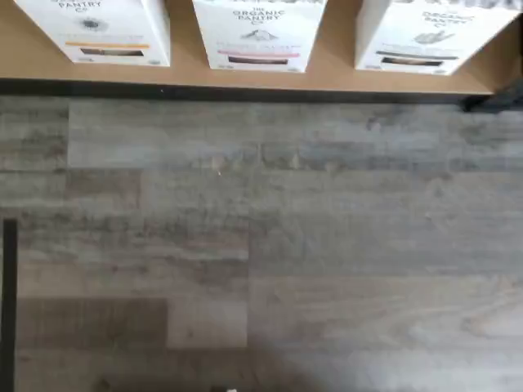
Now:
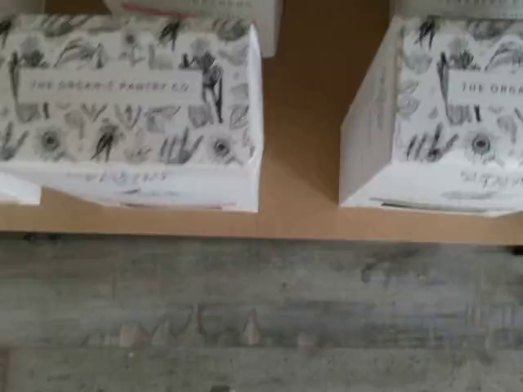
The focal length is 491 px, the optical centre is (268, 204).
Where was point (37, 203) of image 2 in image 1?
[169, 66]
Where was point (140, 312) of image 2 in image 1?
[224, 148]
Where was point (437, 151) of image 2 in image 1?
out of view
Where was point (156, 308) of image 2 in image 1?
[234, 145]
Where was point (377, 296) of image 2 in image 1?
[376, 138]
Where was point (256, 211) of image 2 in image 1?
[303, 71]
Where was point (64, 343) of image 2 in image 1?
[176, 166]
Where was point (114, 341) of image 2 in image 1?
[208, 166]
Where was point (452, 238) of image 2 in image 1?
[424, 89]
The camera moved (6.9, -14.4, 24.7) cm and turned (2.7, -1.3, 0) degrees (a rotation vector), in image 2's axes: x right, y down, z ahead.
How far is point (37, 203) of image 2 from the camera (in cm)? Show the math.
In image 1: (169, 66)
Lens distortion: small
With the camera's turn undone = (169, 66) rotated by (-2.7, 1.3, 0) degrees = (182, 91)
Shift in x = 182 - 37 = 145 px
Pixels from centre = 182 - 268 = -86 px
Depth = (focal length × move right - pixels from centre × move ahead) / shift = (491 × 6.9 - (-86) × 24.7) / 145 = (3387.9 - (-2124.2)) / 145 = 5512.1 / 145 = 38.0 cm
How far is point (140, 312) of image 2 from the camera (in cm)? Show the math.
In image 1: (224, 148)
Lens distortion: small
With the camera's turn undone = (224, 148) rotated by (-2.7, 1.3, 0) degrees = (235, 171)
Shift in y = 171 - 312 = -141 px
Pixels from centre = 171 - 204 = -33 px
Depth = (focal length × move down - pixels from centre × move ahead) / shift = (491 × (-14.4) - (-33) × 24.7) / (-141) = (-7070.4 - (-815.1)) / (-141) = -6255.3 / (-141) = 44.4 cm
